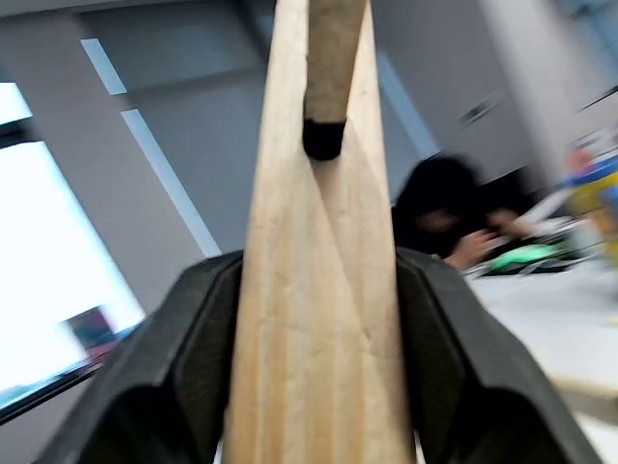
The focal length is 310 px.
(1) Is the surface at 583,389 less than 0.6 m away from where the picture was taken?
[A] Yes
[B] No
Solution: [A]
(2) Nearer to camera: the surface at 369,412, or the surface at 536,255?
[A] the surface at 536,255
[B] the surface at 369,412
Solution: [B]
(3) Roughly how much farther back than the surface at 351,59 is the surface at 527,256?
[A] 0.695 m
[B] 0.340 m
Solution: [A]
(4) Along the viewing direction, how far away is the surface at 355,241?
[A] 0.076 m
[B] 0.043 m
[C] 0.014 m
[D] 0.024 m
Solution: [A]
